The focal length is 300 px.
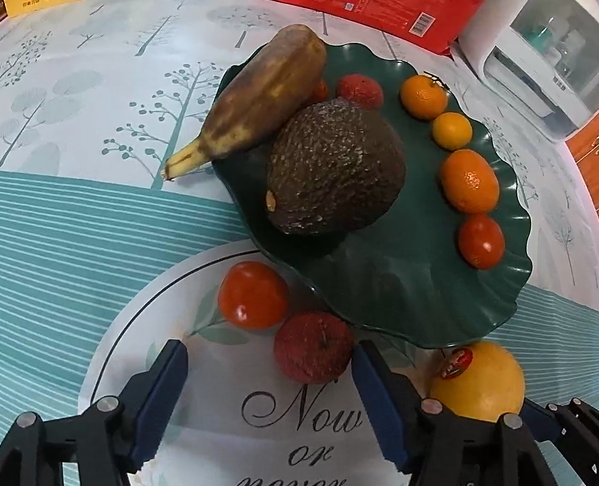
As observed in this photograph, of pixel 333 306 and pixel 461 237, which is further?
pixel 461 237

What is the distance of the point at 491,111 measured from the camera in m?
0.321

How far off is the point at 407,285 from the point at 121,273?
0.479ft

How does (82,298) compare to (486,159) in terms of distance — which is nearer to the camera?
(82,298)

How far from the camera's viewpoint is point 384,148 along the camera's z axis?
0.119 m

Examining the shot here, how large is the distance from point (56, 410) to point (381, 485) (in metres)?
0.165

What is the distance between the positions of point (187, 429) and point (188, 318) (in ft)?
0.165

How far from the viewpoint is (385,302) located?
0.137 meters

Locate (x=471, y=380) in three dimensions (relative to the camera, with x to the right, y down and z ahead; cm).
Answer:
(8.1, 6.0, 11.1)

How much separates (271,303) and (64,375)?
4.07 inches

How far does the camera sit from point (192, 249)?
0.454 ft

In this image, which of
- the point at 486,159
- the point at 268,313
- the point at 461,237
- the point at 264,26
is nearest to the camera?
the point at 268,313

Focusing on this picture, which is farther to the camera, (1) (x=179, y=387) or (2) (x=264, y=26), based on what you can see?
(2) (x=264, y=26)

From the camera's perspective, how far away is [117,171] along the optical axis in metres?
0.144

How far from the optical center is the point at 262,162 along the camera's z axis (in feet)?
0.429

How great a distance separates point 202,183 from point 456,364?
16.1 centimetres

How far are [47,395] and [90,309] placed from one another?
50 millimetres

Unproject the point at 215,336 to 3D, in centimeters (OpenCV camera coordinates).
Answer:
(-3.7, 4.1, 12.5)

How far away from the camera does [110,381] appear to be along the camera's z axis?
0.102 meters

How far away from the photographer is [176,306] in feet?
0.410

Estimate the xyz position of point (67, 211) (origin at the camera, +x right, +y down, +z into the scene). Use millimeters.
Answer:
(-124, -20, 126)

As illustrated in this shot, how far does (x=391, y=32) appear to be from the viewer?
32.6cm

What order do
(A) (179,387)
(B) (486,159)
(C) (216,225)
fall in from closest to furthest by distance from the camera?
(A) (179,387) → (C) (216,225) → (B) (486,159)
